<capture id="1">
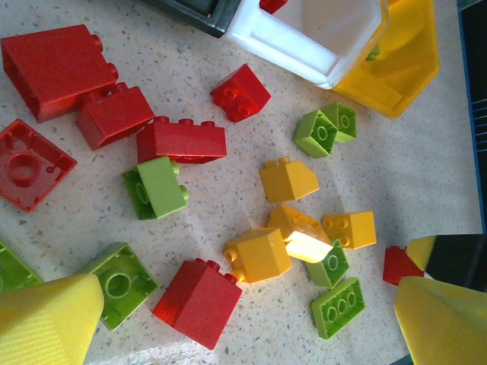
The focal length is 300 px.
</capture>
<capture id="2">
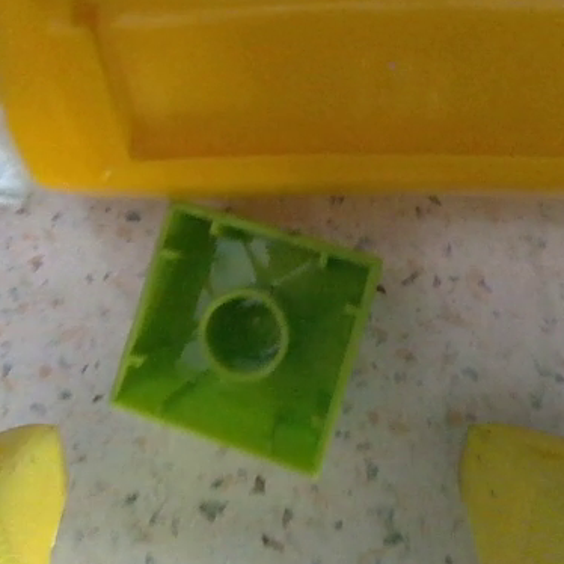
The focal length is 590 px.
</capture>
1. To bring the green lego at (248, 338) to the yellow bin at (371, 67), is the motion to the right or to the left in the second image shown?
Right.
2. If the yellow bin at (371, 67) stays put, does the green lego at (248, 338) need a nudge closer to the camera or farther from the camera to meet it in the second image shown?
Closer.
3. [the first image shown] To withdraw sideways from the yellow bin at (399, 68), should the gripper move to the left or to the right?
Left.
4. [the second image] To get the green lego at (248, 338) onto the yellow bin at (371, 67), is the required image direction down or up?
Up.
